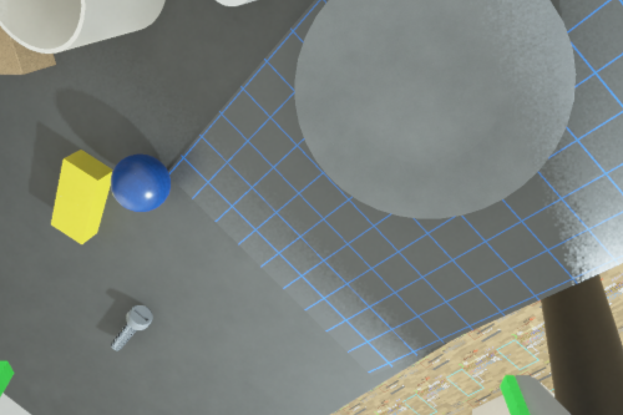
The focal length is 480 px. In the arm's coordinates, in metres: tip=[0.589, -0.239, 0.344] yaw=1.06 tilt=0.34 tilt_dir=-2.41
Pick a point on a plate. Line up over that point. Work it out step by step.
Plate: at (435, 84)
Spot straight below the gripper: (417, 66)
Error right in the image ~ 0.015 m
Error up in the image ~ -0.011 m
Image right, in the arm's axes = (cos(yaw), sin(yaw)) = (cos(1.06), sin(1.06)) = (0.489, 0.872)
Image up, in the arm's axes = (-sin(yaw), cos(yaw)) = (-0.872, 0.489)
Move = error right * image right + error up * image up = 0.015 * (0.489, 0.872) + (-0.011) * (-0.872, 0.489) = (0.017, 0.008) m
Target = tip + move = (0.589, -0.239) + (0.017, 0.008) = (0.606, -0.231) m
Distance to move = sqrt(0.017**2 + 0.008**2) = 0.019 m
Already lined up (within 0.02 m)? 0.019 < 0.02, so yes
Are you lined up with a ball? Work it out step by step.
Ball: at (140, 182)
Spot straight below the gripper: (417, 66)
Error right in the image ~ -0.229 m
Error up in the image ~ -0.117 m
Image right, in the arm's axes = (cos(yaw), sin(yaw)) = (cos(1.06), sin(1.06)) = (0.489, 0.872)
Image up, in the arm's axes = (-sin(yaw), cos(yaw)) = (-0.872, 0.489)
Move = error right * image right + error up * image up = -0.229 * (0.489, 0.872) + (-0.117) * (-0.872, 0.489) = (-0.010, -0.257) m
Target = tip + move = (0.589, -0.239) + (-0.010, -0.257) = (0.579, -0.496) m
Distance to move = sqrt((-0.010)**2 + (-0.257)**2) = 0.257 m
Lined up (within 0.02 m)? 0.257 >= 0.02, so no
